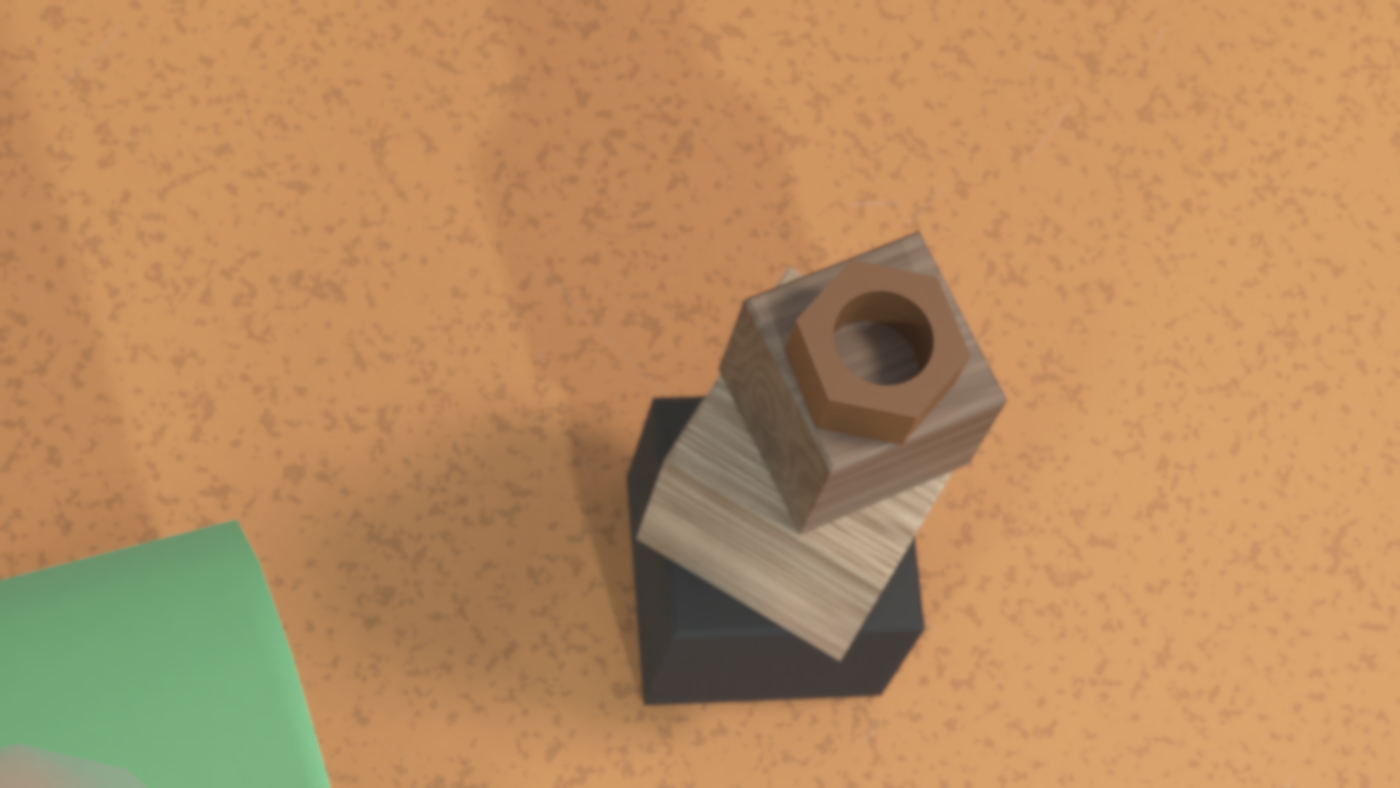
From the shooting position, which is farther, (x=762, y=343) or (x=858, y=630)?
(x=858, y=630)

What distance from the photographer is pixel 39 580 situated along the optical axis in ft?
1.701

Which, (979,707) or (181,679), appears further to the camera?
(979,707)

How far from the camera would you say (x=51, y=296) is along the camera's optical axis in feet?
2.282

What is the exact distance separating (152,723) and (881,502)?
160 mm

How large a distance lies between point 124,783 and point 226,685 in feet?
0.071

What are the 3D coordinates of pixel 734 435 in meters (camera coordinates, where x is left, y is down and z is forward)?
(-0.006, 0.007, 0.604)

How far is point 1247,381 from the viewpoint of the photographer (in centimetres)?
72.4

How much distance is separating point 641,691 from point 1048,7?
183 mm

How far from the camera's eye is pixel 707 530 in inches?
24.34

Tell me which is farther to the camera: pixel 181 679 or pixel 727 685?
pixel 727 685

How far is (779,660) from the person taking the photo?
25.84 inches

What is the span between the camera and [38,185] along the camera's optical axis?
0.704 m

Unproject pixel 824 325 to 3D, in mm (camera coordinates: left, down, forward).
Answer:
(-21, -11, 562)

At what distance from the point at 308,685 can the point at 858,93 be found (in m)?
0.178

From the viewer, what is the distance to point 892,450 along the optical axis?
0.573 m

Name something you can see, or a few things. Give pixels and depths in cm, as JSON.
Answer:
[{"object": "nut", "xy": [894, 309], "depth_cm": 57.1}]

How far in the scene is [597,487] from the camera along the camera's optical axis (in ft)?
2.285
